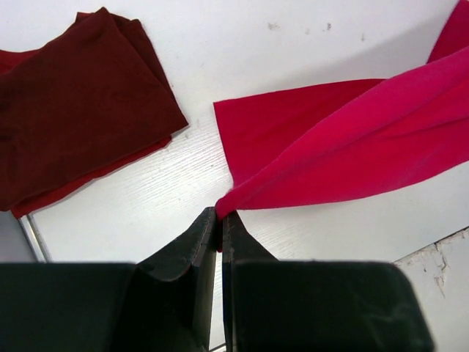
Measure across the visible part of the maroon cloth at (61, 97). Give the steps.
Real size ≈ 20.1 cm
Edges: (38, 49), (99, 176)
Size in the image = √((99 − 38)² + (176 − 49)²) = 141 px
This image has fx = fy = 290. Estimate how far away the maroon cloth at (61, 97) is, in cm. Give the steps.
Depth = focal length × real size / size in the image = 290 × 20.1 / 141 = 41.3 cm
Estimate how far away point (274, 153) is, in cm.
45.5
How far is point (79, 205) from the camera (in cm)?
45.6
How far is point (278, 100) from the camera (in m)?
0.463
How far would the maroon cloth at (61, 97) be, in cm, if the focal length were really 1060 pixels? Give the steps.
Depth = focal length × real size / size in the image = 1060 × 20.1 / 141 = 151.1 cm
